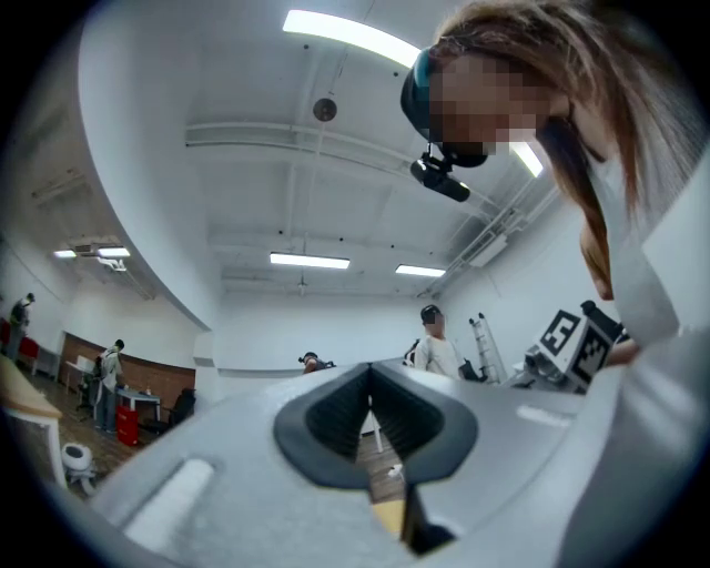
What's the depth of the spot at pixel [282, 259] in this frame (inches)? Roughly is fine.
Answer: Approximately 84 in
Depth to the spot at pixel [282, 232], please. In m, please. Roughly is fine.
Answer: Approximately 2.45 m
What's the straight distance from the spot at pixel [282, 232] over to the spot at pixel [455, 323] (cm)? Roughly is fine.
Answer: Approximately 450 cm
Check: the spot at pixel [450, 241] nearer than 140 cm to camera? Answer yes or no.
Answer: No
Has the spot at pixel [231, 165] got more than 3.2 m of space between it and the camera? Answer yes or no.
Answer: No
